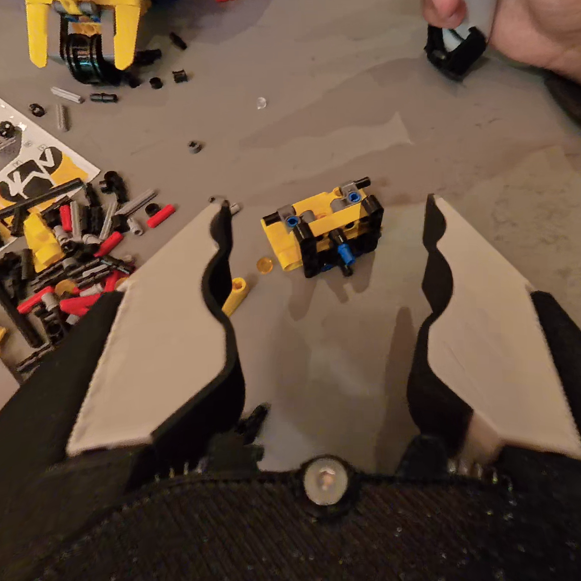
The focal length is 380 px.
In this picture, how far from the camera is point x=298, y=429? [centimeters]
16.6 cm.
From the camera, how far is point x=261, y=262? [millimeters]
196 mm.
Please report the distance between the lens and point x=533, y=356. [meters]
0.072 m.
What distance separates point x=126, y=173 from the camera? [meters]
0.227 m.
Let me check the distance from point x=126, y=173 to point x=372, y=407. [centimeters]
18.6 cm.
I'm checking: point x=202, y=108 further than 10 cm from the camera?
Yep.
